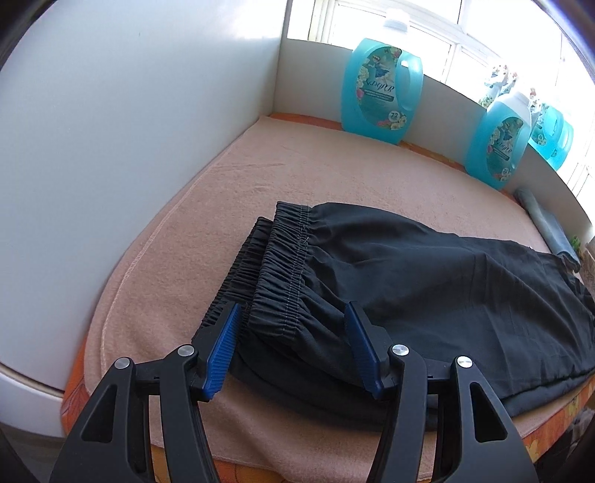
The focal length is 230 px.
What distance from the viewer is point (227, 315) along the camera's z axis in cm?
9.8

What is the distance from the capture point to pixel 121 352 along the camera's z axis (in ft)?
0.35

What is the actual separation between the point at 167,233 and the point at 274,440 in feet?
0.60

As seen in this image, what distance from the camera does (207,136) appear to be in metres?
0.25

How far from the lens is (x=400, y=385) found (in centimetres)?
5.5

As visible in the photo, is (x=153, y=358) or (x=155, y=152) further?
(x=155, y=152)

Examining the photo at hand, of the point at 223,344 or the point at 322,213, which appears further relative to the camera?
the point at 322,213

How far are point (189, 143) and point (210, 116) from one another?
5.4 cm

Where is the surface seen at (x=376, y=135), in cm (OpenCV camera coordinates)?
(17.3, -23.0, 41.7)

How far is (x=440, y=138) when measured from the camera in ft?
1.43

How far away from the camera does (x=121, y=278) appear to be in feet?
0.47

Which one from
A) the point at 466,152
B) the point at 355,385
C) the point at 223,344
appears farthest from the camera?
the point at 466,152

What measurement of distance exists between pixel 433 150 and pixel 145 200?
1.981ft

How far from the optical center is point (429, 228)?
0.20 metres

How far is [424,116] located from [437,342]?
1.685ft

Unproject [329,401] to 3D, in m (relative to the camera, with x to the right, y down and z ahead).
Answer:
(0.019, 0.084, 0.101)

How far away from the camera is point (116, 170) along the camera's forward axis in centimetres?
12.8

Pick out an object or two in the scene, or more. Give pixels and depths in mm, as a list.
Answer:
- white wall panel [111,148]: 114 mm
- elastic waistband [282,268]: 136 mm
- peach blanket [208,207]: 213 mm
